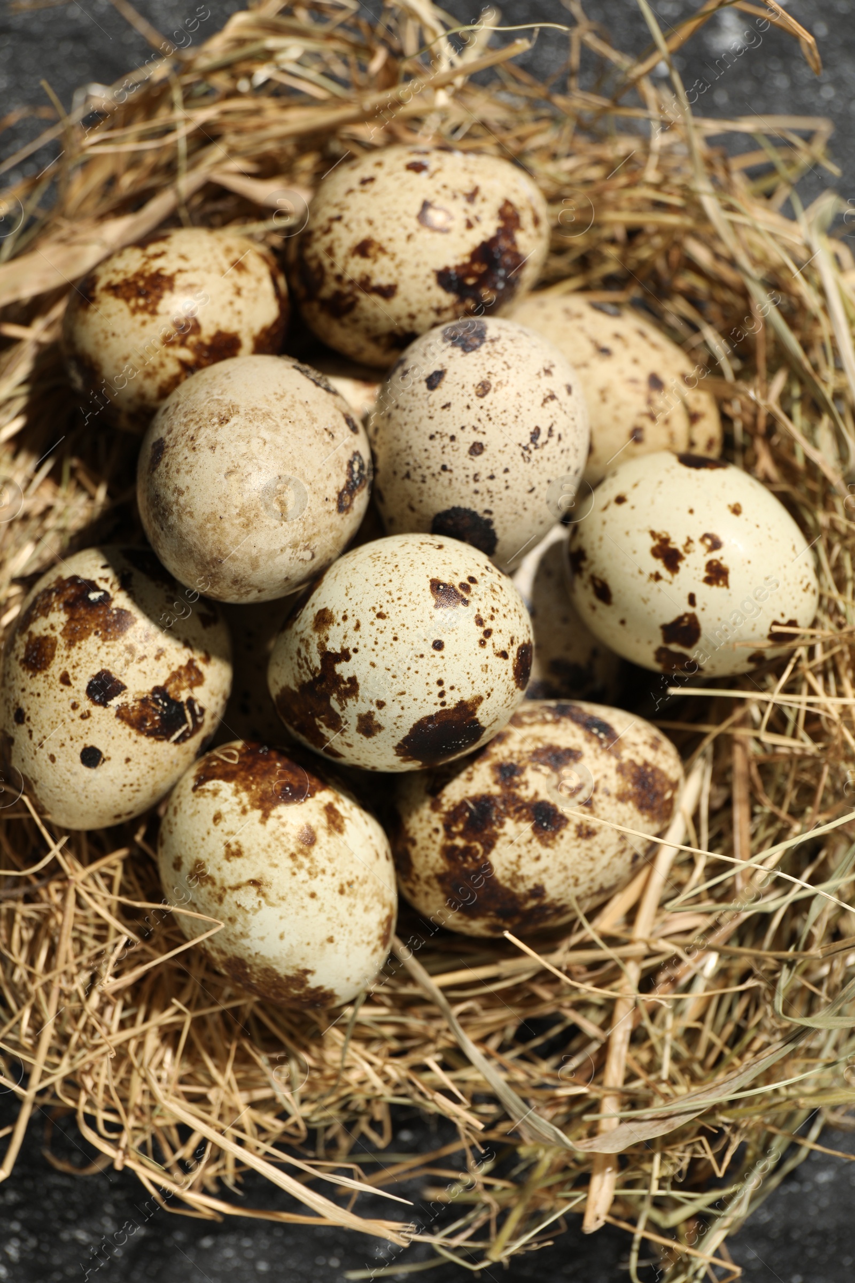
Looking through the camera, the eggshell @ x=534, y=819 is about 13.6 centimeters away.
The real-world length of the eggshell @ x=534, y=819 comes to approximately 3.3 centimeters.
